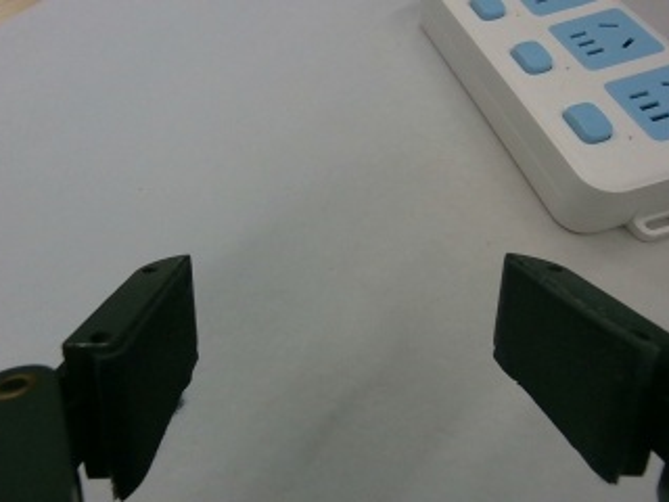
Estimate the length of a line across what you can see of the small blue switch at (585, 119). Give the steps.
Actual size ≈ 1.8 cm
Endpoints: (573, 107), (605, 139)
Size in the image = √((605 - 573)² + (139 - 107)²) = 45 px
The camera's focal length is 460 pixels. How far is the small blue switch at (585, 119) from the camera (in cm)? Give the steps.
Distance from the camera = focal length · actual size / size in the image = 460 · 1.8 / 45 = 18.4 cm
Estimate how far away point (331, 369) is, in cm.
16.6
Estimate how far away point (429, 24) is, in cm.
24.9
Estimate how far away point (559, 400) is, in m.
0.081
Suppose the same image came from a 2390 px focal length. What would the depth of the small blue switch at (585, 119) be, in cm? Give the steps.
Distance from the camera = focal length · actual size / size in the image = 2390 · 1.8 / 45 = 95.6 cm
